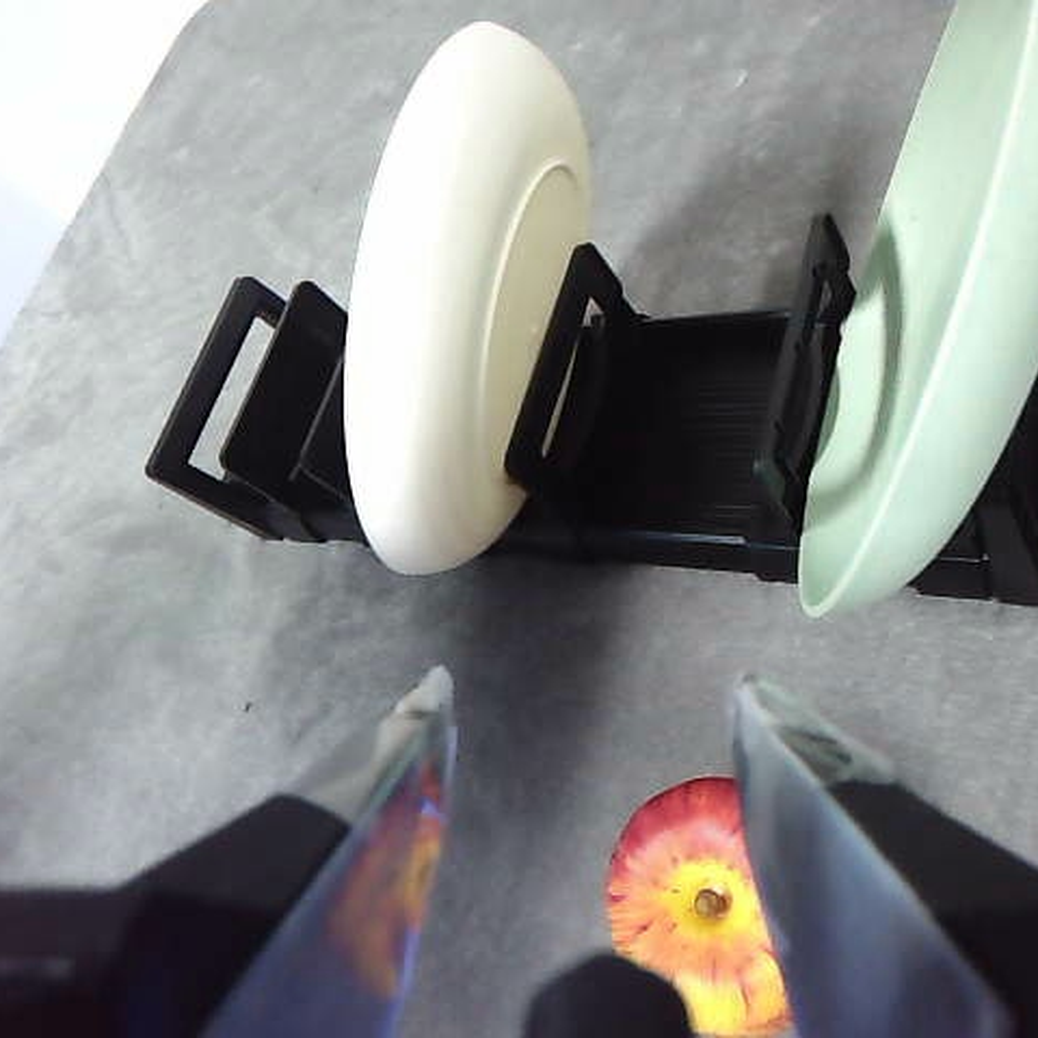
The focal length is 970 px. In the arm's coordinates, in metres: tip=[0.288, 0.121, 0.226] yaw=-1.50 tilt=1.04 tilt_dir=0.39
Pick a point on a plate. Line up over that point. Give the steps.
Plate: at (478, 210)
Where the gripper would land: (918, 963)
Offset right in the image ≈ -0.060 m
Offset up in the image ≈ 0.182 m
Image right, in the arm's axes = (cos(yaw), sin(yaw)) = (cos(-1.50), sin(-1.50)) = (0.071, -0.997)
Image up, in the arm's axes = (-sin(yaw), cos(yaw)) = (0.997, 0.071)
Move = offset right × image right + offset up × image up = -0.060 × (0.071, -0.997) + 0.182 × (0.997, 0.071) = (0.177, 0.073) m
Goal = tip + move = (0.288, 0.121) + (0.177, 0.073) = (0.465, 0.194) m
Distance to move = √(0.177² + 0.073²) = 0.191 m
Lined up already (within 0.02 m)? 0.191 ≥ 0.02, so no
